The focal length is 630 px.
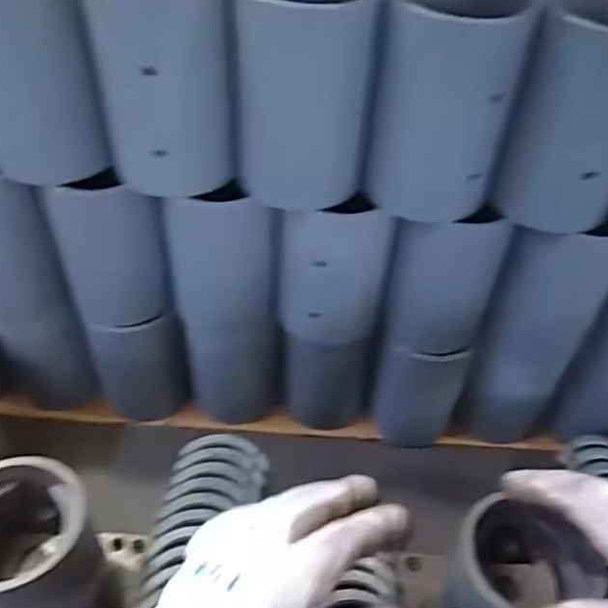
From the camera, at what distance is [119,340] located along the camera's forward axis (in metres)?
0.51

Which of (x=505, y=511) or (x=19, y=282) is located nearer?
(x=505, y=511)

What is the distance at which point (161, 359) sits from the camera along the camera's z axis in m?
0.53

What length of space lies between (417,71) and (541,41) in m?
0.07

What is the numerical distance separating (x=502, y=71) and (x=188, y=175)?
0.639 ft

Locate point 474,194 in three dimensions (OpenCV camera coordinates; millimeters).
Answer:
(105, -67, 391)

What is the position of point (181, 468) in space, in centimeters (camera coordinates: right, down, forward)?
(-8.7, 11.6, 44.3)

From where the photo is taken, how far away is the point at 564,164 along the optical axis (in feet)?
1.19

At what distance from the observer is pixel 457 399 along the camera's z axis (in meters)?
0.54

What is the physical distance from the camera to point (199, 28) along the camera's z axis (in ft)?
1.13

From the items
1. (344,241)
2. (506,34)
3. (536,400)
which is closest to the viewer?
(506,34)

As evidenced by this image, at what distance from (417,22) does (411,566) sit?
374 mm

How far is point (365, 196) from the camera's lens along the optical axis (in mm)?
416

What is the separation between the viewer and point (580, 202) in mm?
381

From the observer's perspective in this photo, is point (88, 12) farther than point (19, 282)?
No

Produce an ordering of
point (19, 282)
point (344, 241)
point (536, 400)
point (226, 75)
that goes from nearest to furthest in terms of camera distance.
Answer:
1. point (226, 75)
2. point (344, 241)
3. point (19, 282)
4. point (536, 400)

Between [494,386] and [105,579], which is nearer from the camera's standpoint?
[105,579]

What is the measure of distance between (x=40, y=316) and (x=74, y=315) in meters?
0.03

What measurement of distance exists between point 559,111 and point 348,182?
130 mm

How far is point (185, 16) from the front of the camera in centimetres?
33.8

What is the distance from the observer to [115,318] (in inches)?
19.62

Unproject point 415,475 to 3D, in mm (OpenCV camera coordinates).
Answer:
(112, 174, 627)

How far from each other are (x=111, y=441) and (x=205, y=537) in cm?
29.3
